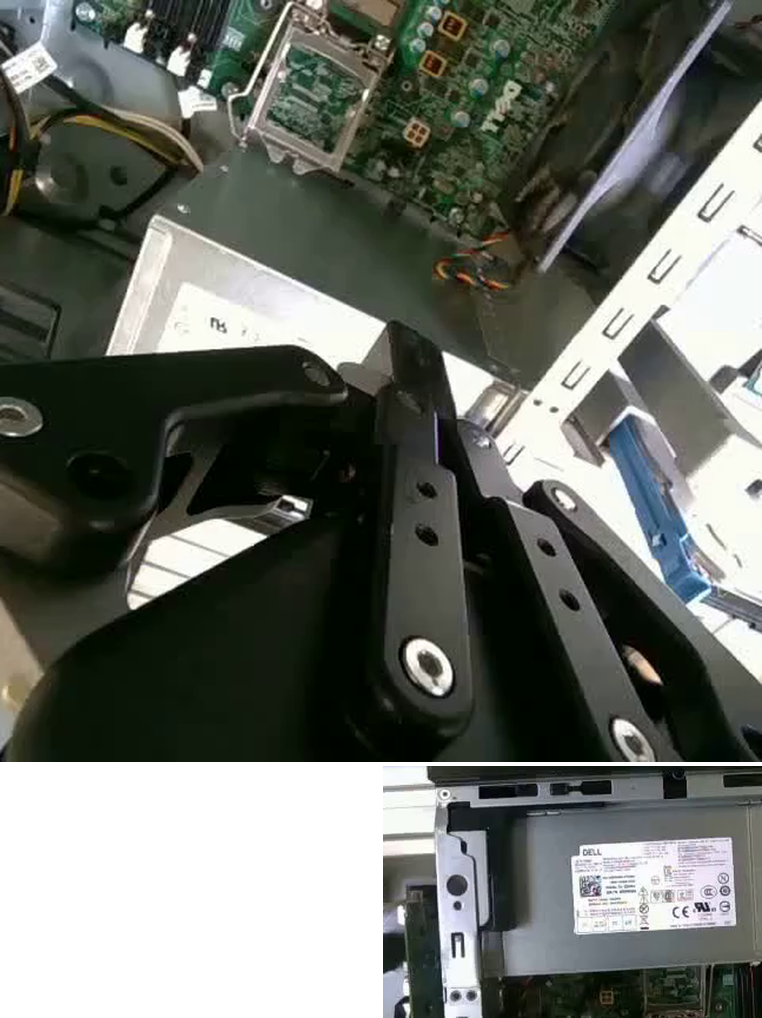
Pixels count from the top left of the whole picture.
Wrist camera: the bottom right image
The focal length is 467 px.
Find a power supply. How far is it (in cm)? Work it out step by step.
Pixel: (627, 886)
Edges: (628, 807), (638, 967)
Size in the image = sqrt((638 - 628)^2 + (967 - 807)^2) = 160 px
True size ≈ 7.7 cm
Distance from the camera = focal length * true size / size in the image = 467 * 7.7 / 160 = 22.5 cm
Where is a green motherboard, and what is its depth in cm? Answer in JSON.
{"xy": [604, 1011], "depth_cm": 36.7}
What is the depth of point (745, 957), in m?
0.225
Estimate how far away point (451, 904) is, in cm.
20.8
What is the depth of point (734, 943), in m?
0.225
